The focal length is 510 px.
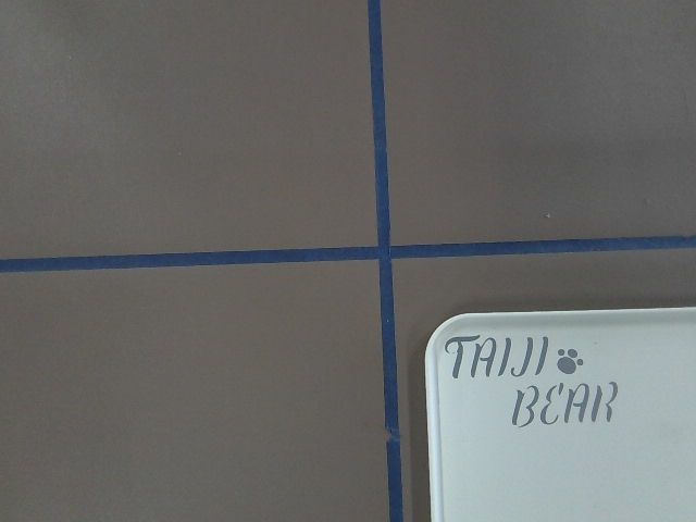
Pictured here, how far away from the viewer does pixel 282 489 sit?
0.37m

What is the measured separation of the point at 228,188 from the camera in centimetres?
39.2

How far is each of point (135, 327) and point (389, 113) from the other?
0.26 meters

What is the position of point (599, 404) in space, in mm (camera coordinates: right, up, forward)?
(189, -106, 381)

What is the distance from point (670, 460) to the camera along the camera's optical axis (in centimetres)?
37.8

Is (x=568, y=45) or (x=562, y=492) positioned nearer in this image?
(x=562, y=492)

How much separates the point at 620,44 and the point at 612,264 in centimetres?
17.9

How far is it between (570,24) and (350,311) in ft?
0.95

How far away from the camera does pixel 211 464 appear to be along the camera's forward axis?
37.5 centimetres

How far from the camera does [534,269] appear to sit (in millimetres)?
390

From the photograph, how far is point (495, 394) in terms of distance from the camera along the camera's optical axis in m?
0.38

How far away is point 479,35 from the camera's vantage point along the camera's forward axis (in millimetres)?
404

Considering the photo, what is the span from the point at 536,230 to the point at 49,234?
0.38m

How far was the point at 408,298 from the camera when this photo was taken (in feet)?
1.27

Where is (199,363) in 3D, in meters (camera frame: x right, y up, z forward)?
(-0.112, -0.075, 0.381)

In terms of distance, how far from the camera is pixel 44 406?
0.38 metres

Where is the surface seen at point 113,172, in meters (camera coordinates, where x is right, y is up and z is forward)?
(-0.182, 0.071, 0.391)

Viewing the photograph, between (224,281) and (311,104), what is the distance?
153 millimetres

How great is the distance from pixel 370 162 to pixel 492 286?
134mm
